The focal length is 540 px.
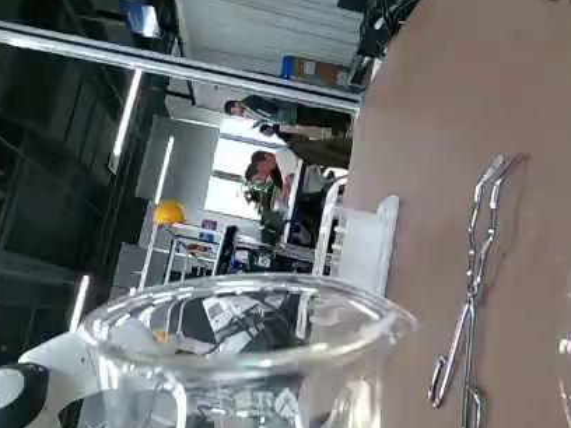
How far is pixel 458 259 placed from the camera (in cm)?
51.1

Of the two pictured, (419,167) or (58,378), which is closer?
(58,378)

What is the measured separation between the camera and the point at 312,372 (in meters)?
0.099

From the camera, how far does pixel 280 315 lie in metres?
0.146

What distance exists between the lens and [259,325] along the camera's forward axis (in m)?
0.146

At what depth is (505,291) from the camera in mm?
401

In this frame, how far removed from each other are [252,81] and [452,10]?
697 mm

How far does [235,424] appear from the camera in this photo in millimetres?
97

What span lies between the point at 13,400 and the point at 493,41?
58.9 cm

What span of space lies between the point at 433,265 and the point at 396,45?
59.7 centimetres

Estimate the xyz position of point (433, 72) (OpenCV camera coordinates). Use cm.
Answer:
(20.1, -19.3, 73.3)

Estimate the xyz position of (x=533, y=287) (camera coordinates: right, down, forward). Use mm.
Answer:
(169, 50, 362)

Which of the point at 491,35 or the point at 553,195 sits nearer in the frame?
the point at 553,195

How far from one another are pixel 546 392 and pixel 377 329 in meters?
0.268

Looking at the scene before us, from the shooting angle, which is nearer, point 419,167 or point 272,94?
point 419,167

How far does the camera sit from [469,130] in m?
0.551

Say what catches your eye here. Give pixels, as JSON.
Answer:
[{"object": "small clear glass beaker", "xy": [245, 404]}]

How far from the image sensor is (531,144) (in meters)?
0.409
